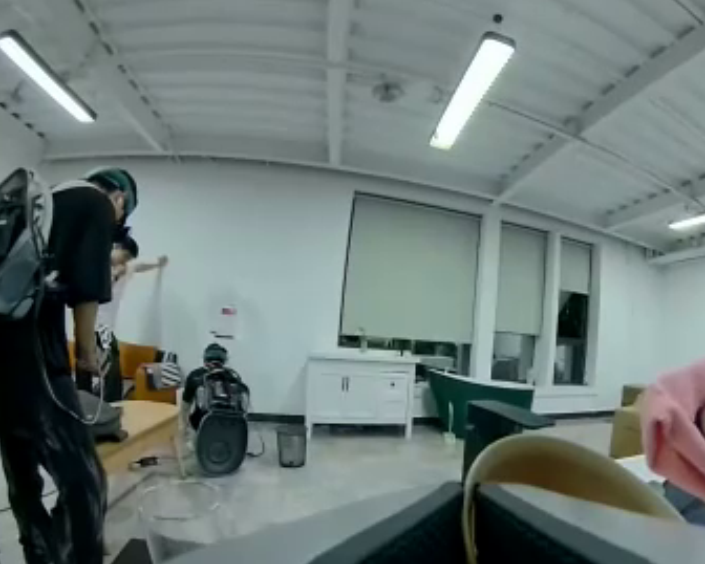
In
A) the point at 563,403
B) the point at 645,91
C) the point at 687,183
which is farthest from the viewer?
the point at 563,403

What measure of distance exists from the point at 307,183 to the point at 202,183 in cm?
116.1

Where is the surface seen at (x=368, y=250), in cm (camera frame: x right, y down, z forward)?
(17.1, -35.9, 368.0)

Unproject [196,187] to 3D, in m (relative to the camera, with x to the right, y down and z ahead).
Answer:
(-1.749, -1.046, 3.590)

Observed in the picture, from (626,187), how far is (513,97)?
6.368 feet

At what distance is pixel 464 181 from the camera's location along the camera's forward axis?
3.46 meters

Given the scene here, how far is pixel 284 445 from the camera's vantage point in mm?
2145

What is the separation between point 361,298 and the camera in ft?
11.79

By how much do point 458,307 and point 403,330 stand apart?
0.72 metres

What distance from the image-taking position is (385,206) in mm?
3759

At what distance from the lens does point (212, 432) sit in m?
1.97

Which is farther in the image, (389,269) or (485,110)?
(389,269)

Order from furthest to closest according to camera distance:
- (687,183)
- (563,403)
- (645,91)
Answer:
(563,403) > (687,183) > (645,91)

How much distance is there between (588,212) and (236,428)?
4582mm

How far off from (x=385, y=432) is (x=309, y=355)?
41.67 inches

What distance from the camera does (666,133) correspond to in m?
1.72

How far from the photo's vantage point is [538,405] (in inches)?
127.85

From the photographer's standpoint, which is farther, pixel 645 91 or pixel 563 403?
pixel 563 403

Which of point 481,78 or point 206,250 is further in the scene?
point 206,250

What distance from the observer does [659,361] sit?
3.27m

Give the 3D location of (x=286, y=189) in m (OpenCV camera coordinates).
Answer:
(-0.750, -1.019, 3.665)

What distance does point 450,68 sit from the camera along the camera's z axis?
203.5 cm

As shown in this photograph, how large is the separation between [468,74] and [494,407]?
6.593 ft
